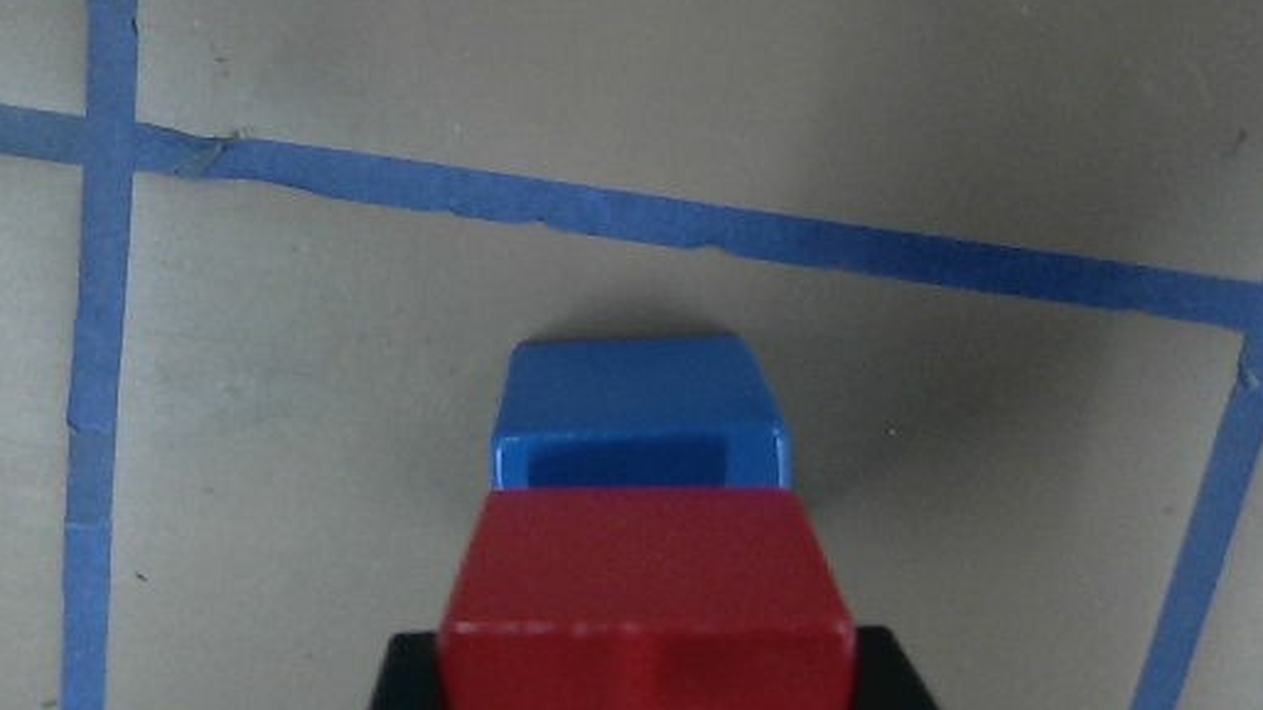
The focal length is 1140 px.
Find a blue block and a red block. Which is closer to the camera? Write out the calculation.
Blue block: pixel (649, 413), depth: about 19.6 cm
Red block: pixel (649, 642), depth: about 13.4 cm
Depths: 13.4 < 19.6
Closer to the camera: red block
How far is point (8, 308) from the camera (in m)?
0.236
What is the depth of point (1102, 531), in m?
0.243
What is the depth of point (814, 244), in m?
0.229
